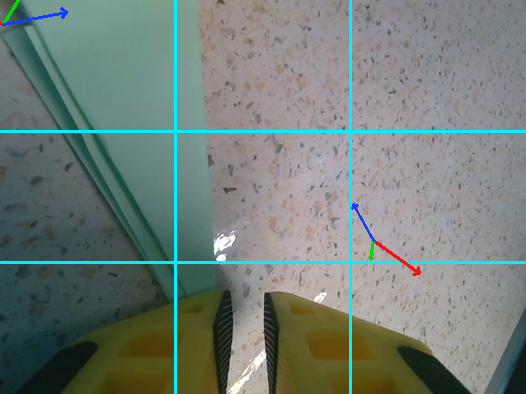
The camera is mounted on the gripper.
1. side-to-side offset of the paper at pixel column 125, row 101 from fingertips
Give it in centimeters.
2.6 cm left
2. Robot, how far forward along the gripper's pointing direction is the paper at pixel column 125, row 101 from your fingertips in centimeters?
approx. 0.5 cm
